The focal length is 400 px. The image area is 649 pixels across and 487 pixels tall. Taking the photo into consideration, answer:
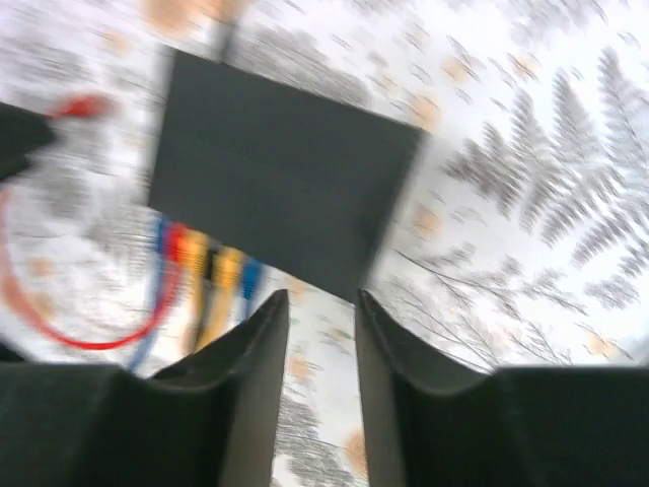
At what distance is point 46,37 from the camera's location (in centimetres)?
29.1

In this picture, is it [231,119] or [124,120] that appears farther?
[124,120]

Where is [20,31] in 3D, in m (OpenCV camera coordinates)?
(-0.230, -0.163, 0.298)

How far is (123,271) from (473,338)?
0.853 feet

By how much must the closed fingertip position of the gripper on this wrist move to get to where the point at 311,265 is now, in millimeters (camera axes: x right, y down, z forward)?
(-6, -10, 74)

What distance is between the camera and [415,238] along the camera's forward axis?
0.227 meters

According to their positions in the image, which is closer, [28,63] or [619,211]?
[619,211]

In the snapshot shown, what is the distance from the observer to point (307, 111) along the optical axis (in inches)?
8.12

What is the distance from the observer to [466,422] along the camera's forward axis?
4.1 centimetres

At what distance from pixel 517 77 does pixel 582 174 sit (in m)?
0.056

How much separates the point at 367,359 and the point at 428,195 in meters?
0.140

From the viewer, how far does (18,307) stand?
0.370 metres

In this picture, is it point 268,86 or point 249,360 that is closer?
point 249,360

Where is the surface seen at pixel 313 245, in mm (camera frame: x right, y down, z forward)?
(-6, -2, 220)

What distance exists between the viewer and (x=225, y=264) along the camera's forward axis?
25.6cm

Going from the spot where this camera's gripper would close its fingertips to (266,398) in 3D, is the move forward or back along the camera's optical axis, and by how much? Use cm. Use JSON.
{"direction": "back", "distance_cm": 6.0}

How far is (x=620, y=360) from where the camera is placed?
7.97 inches

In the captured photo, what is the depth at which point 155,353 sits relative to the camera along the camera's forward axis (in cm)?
31.8

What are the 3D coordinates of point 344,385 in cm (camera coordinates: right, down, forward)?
(1.3, 9.0, 26.3)

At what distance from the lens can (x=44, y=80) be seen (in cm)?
30.0

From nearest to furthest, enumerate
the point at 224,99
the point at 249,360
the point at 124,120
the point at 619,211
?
1. the point at 249,360
2. the point at 619,211
3. the point at 224,99
4. the point at 124,120

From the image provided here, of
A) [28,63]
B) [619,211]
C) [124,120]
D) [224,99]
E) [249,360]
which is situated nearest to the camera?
[249,360]

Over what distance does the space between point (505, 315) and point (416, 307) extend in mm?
49

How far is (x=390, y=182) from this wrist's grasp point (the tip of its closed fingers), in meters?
0.080

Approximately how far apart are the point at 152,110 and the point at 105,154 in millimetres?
56

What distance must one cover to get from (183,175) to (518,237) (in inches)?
7.68

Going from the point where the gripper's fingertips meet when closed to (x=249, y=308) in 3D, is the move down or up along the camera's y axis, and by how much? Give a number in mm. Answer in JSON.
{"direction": "down", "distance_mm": 22}
